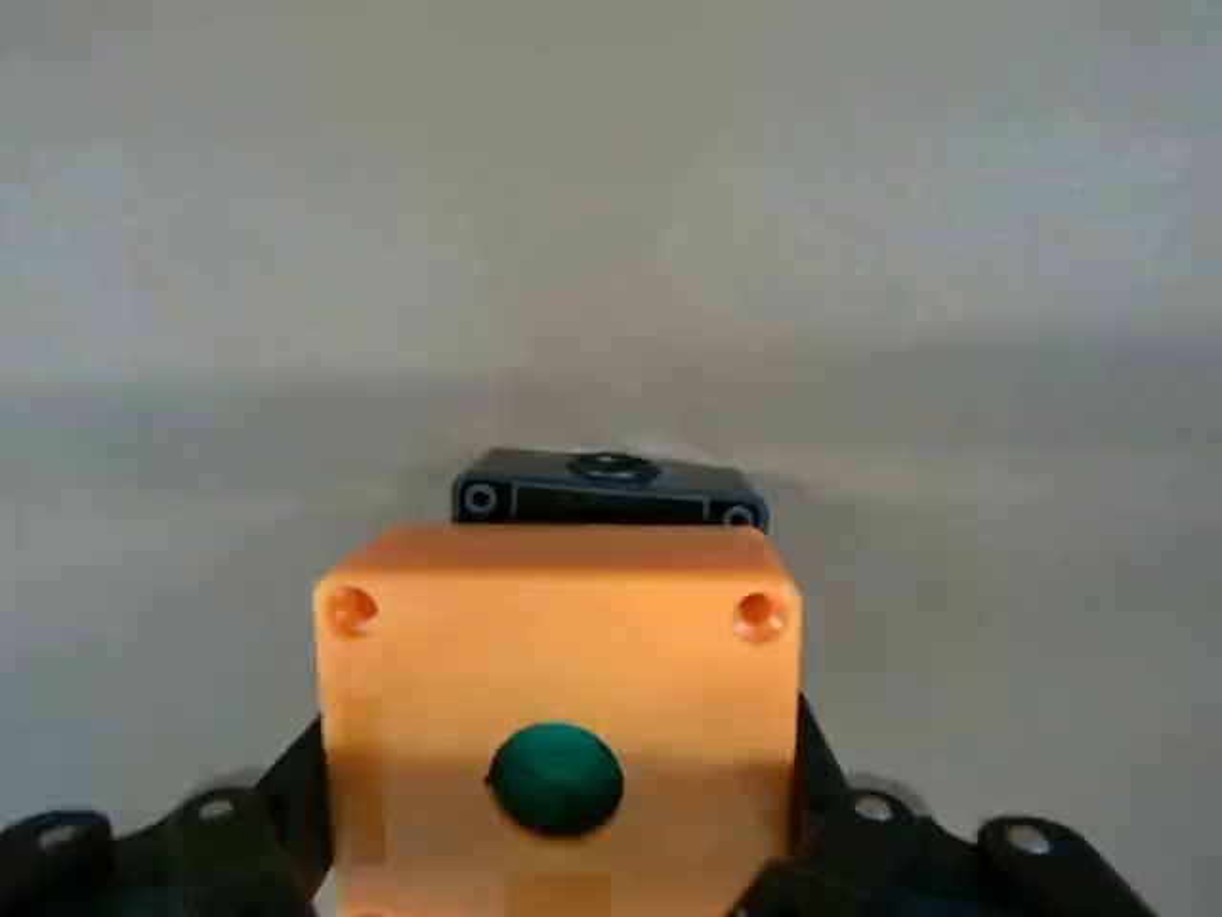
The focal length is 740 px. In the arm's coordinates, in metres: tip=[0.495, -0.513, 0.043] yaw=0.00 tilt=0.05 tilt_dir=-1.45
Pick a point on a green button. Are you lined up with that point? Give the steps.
Green button: at (554, 778)
Spot straight below the gripper: (575, 709)
Error right in the image ≈ -0.001 m
Error up in the image ≈ 0.008 m, after correcting for the viewing angle (in raw pixels, the point is below the landing spot)
Image right, in the arm's axes = (cos(yaw), sin(yaw)) = (cos(0.00), sin(0.00)) = (1.000, 0.000)
Image up, in the arm's axes = (-sin(yaw), cos(yaw)) = (0.000, 1.000)
Move = error right × image right + error up × image up = -0.001 × (1.000, 0.000) + 0.008 × (0.000, 1.000) = (-0.001, 0.008) m
Target = tip + move = (0.495, -0.513) + (-0.001, 0.008) = (0.494, -0.505) m
Length of the move = √((-0.001)² + 0.008²) = 0.008 m
Lined up (within 0.02 m)? 0.008 < 0.02, so yes
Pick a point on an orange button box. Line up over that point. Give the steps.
Orange button box: at (558, 658)
Spot straight below the gripper: (575, 709)
Error right in the image ≈ 0.000 m
Error up in the image ≈ 0.028 m
Image right, in the arm's axes = (cos(yaw), sin(yaw)) = (cos(0.00), sin(0.00)) = (1.000, 0.000)
Image up, in the arm's axes = (-sin(yaw), cos(yaw)) = (0.000, 1.000)
Move = error right × image right + error up × image up = 0.000 × (1.000, 0.000) + 0.028 × (0.000, 1.000) = (0.000, 0.028) m
Target = tip + move = (0.495, -0.513) + (0.000, 0.028) = (0.495, -0.485) m
Length of the move = √(0.000² + 0.028²) = 0.028 m
Lined up to begin with (within 0.02 m)? 0.028 ≥ 0.02, so no
